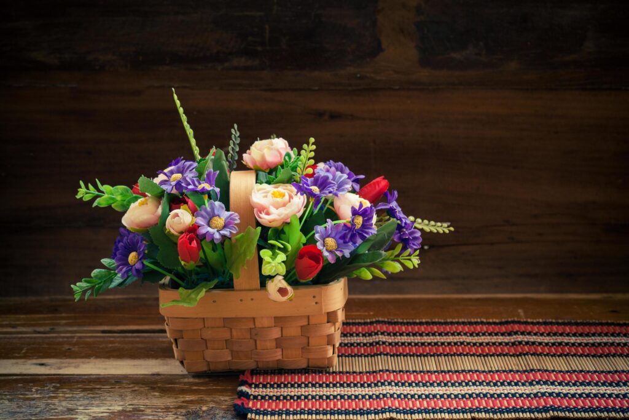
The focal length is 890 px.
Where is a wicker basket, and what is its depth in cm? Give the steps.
Position in the image: (255, 316)
Edge pixels: (161, 310), (340, 323)
Apparent size = sqrt((340 - 161)^2 + (323 - 310)^2) = 179 px
True size: about 20.8 cm
Depth = focal length * true size / apparent size = 890 * 20.8 / 179 = 103.4 cm
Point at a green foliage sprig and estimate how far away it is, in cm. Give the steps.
Position in the image: (187, 126)
Edge pixels: (172, 88), (198, 159)
Apparent size = sqrt((198 - 172)^2 + (159 - 88)^2) = 76 px
True size: about 8.7 cm
Depth = focal length * true size / apparent size = 890 * 8.7 / 76 = 101.9 cm
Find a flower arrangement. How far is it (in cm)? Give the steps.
Position in the image: (282, 209)
Edge pixels: (78, 196), (449, 225)
Apparent size = sqrt((449 - 78)^2 + (225 - 196)^2) = 372 px
True size: about 41.7 cm
Depth = focal length * true size / apparent size = 890 * 41.7 / 372 = 99.8 cm
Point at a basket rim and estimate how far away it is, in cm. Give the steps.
Position in the image: (261, 299)
Edge pixels: (160, 306), (346, 298)
Apparent size = sqrt((346 - 160)^2 + (306 - 298)^2) = 186 px
True size: about 21.2 cm
Depth = focal length * true size / apparent size = 890 * 21.2 / 186 = 101.4 cm
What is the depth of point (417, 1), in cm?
125.5
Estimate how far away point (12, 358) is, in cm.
112.3
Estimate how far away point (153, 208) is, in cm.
98.5
